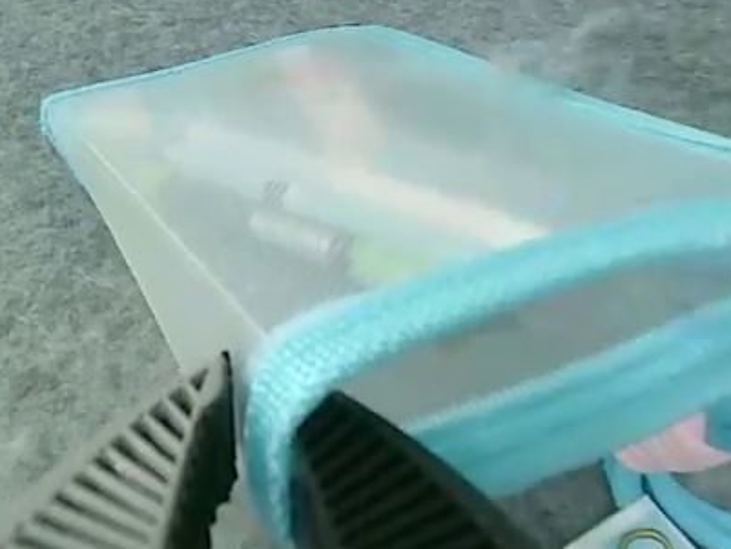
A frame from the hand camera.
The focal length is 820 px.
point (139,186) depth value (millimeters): 226
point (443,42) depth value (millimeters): 315
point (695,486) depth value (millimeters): 199
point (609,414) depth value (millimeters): 136
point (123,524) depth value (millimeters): 90
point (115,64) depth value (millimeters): 317
